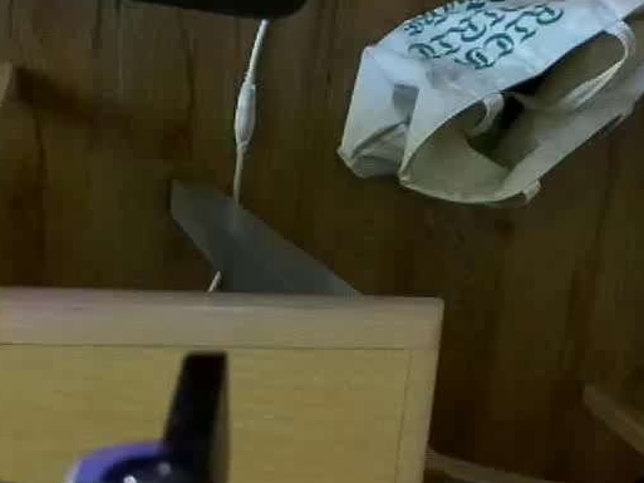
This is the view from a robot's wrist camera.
The spot at (225, 392) is how far from the camera?

around 15 cm

From where this photo was taken, how far away is the spot at (524, 361)?

around 157 cm

Which one is closer to the lens, the spot at (172, 440) or the spot at (265, 197), in this image?

the spot at (172, 440)

Tell me the distance from the viewpoint to the spot at (558, 402).

around 160 cm

